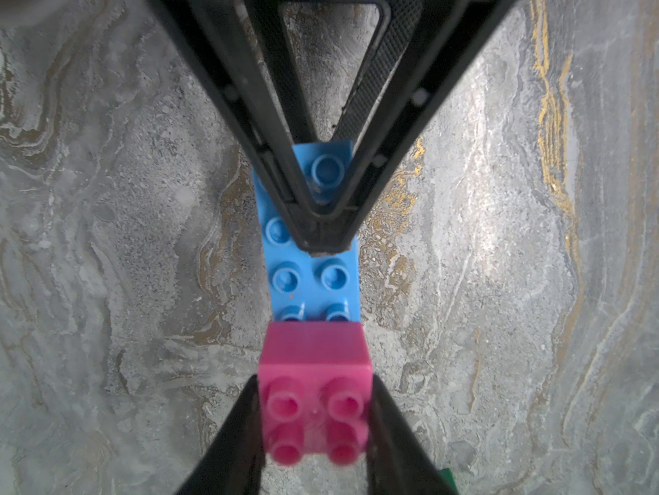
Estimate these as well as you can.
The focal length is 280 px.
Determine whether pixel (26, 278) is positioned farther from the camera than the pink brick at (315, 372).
yes
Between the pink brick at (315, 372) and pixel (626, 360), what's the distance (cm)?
Just about 23.6 cm.
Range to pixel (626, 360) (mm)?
Somewhere near 197 mm.
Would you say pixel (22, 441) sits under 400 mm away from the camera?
yes
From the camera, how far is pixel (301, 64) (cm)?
About 13.8 cm from the camera.
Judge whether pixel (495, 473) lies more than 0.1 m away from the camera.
yes
